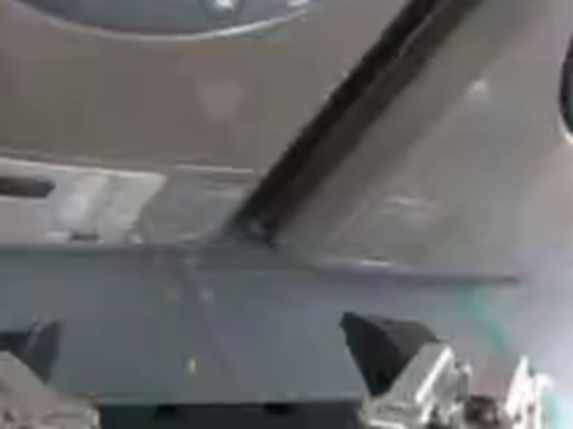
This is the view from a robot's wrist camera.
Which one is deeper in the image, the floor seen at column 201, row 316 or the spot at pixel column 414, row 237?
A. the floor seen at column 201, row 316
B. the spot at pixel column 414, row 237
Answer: B
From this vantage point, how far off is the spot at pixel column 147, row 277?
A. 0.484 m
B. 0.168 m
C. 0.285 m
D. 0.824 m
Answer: D
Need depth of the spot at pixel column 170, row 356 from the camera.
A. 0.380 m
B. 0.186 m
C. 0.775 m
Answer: C
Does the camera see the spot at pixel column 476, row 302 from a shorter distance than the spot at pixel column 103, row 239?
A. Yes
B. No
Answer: B
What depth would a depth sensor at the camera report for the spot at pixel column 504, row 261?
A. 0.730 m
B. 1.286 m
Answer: B
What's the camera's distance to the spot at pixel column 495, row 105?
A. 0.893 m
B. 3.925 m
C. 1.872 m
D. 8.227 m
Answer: A
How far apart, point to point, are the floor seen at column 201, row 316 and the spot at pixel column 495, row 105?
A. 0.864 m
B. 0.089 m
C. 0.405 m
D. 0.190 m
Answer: C
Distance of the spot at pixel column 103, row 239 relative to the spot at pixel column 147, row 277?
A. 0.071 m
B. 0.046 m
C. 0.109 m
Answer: A
